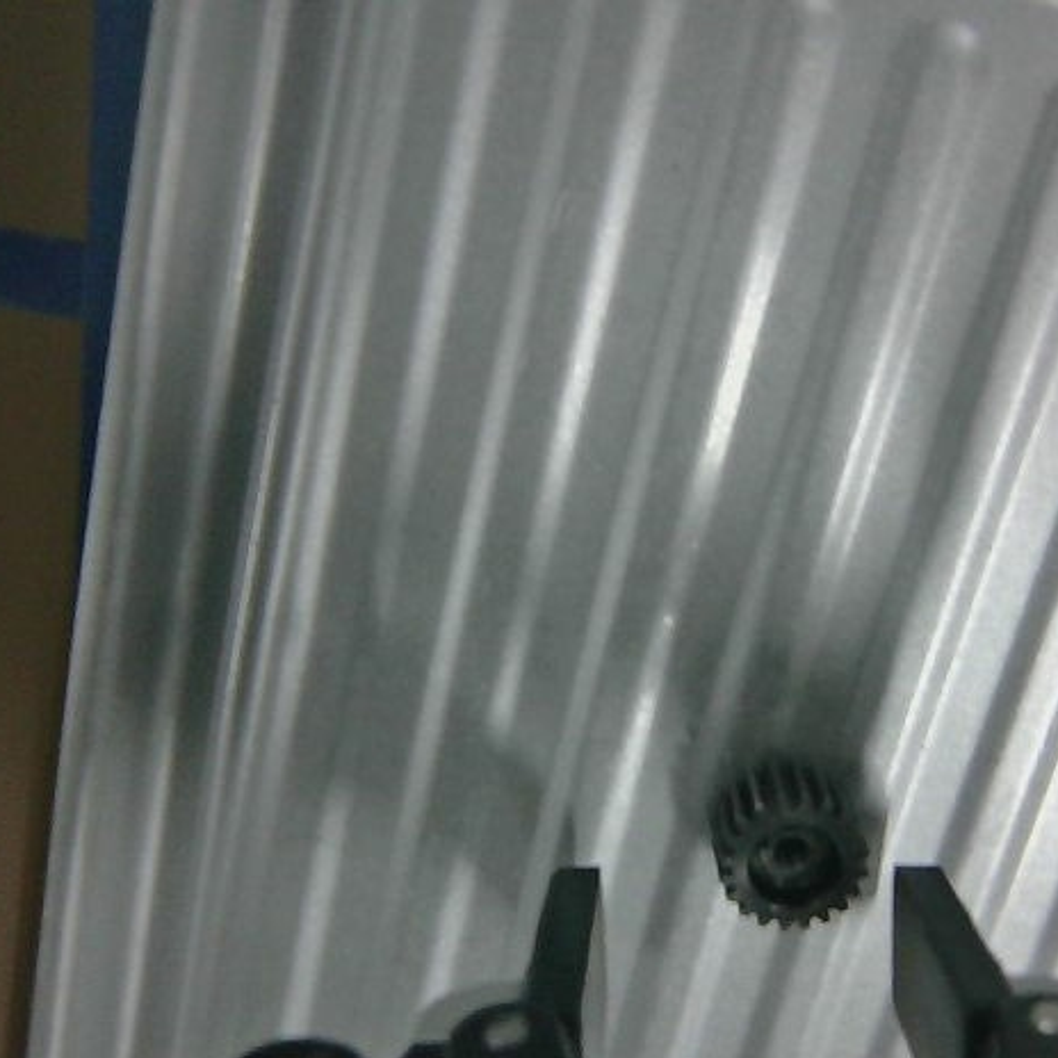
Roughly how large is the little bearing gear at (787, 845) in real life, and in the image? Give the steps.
Actual span ≈ 2.2 cm
Edges: (755, 764), (816, 917)
Apparent span = √((816 − 755)² + (917 − 764)²) = 165 px
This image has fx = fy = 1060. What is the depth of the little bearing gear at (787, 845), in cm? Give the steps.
Distance from the camera = focal length × actual span / apparent span = 1060 × 2.2 / 165 = 14.1 cm
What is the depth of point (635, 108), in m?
0.131
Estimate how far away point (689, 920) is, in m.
0.160
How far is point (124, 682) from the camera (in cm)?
14.5
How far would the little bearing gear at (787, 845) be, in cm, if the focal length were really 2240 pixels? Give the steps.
Distance from the camera = focal length × actual span / apparent span = 2240 × 2.2 / 165 = 29.9 cm
